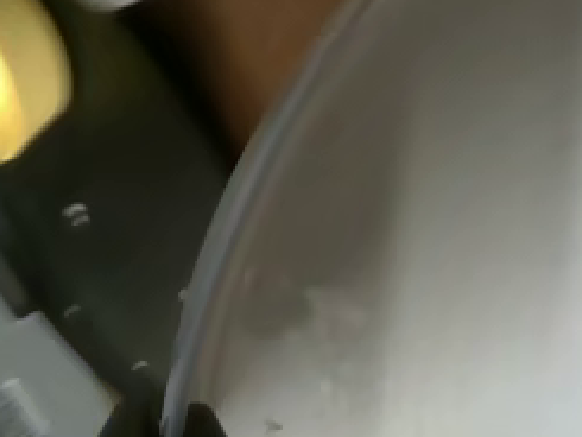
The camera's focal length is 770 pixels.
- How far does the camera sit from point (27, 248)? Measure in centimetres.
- 63.9 centimeters
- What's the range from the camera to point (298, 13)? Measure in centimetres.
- 30.8 centimeters
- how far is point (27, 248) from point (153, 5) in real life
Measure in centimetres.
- 34.2 centimeters
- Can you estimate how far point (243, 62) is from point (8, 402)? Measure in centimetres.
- 44.0 centimeters
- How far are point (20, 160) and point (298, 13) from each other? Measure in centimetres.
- 32.9 centimeters
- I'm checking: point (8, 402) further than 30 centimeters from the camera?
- yes
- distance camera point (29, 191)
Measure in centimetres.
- 57.3 centimeters
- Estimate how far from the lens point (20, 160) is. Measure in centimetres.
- 56.0 centimeters
